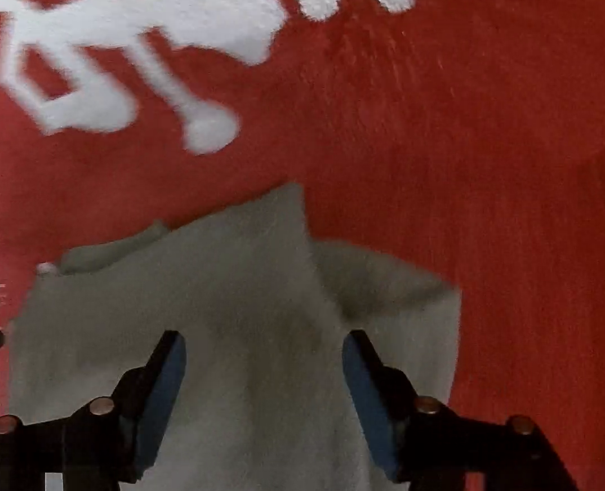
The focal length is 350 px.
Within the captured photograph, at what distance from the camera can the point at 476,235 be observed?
13.6cm

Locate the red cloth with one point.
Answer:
(524, 205)

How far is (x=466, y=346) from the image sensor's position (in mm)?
129

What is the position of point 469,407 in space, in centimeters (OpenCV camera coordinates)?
(7.4, 6.8, 12.3)

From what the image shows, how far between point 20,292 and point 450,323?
0.454m

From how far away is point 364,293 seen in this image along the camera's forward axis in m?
0.149

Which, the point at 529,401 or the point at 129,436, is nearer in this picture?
the point at 129,436

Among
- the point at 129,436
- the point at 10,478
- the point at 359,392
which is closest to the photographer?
the point at 10,478

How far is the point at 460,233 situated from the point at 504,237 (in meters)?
0.021

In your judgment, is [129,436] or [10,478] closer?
[10,478]

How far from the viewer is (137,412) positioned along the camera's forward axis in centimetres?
7.3

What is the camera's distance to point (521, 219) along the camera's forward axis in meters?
0.128

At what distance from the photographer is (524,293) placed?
124mm

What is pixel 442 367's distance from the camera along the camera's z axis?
128mm

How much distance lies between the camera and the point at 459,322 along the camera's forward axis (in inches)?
5.20

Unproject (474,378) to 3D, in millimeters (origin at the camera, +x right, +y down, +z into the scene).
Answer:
(74, 55, 125)

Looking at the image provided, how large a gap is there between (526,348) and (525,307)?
1.7 centimetres

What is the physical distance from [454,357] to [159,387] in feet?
0.369
